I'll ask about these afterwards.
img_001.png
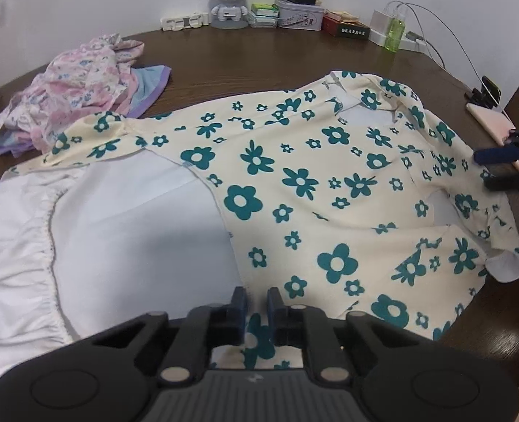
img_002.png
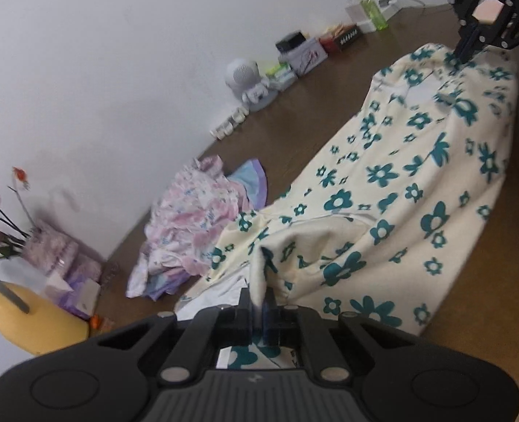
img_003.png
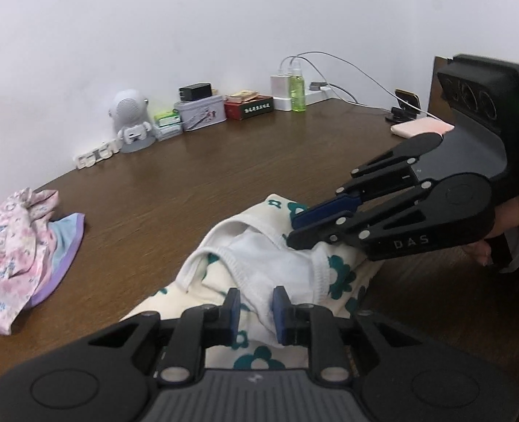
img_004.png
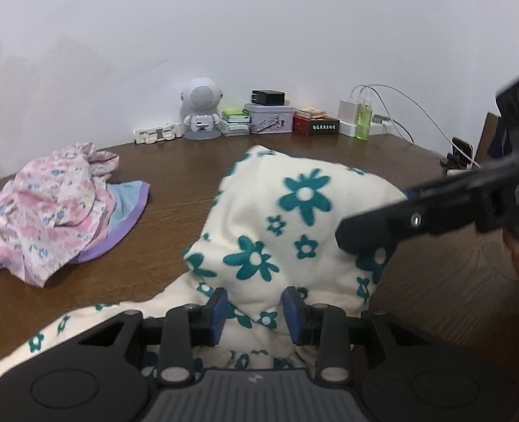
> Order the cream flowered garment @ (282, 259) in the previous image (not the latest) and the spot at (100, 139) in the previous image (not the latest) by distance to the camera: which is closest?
the cream flowered garment @ (282, 259) in the previous image (not the latest)
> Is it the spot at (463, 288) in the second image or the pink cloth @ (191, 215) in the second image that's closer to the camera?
the spot at (463, 288) in the second image
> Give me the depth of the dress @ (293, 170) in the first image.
23 centimeters
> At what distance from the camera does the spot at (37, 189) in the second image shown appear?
57 centimeters
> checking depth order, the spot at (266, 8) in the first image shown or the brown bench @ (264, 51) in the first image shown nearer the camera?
the brown bench @ (264, 51) in the first image shown
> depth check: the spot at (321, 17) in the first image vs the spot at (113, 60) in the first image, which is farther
the spot at (321, 17) in the first image
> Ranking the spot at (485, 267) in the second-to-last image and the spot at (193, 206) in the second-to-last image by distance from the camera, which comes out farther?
the spot at (193, 206) in the second-to-last image
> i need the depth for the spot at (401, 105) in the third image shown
57 centimeters
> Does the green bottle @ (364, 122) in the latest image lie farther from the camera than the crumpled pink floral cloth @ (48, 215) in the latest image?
yes
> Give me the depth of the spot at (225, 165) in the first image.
22 centimeters
